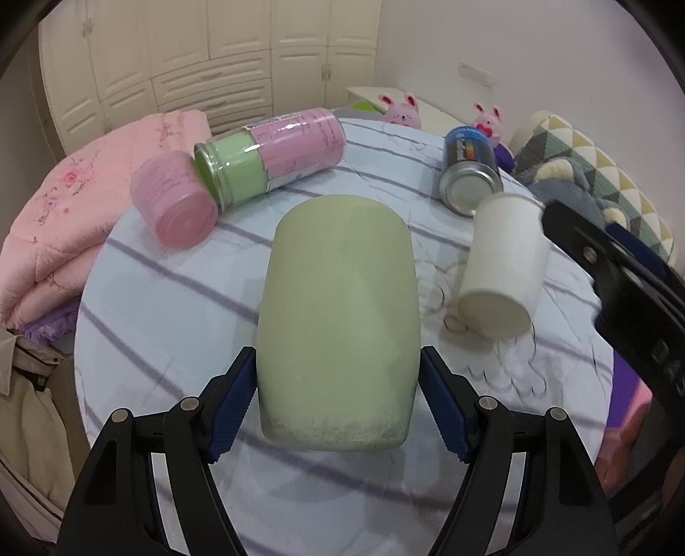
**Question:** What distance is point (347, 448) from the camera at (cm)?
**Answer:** 8.1 cm, roughly.

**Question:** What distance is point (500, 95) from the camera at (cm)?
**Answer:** 81.5 cm, roughly.

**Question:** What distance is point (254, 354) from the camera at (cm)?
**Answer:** 10.5 cm, roughly.

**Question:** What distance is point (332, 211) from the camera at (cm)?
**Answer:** 11.1 cm, roughly.

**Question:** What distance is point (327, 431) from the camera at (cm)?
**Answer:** 8.0 cm, roughly.

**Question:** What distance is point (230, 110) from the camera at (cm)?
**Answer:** 140.5 cm, roughly.

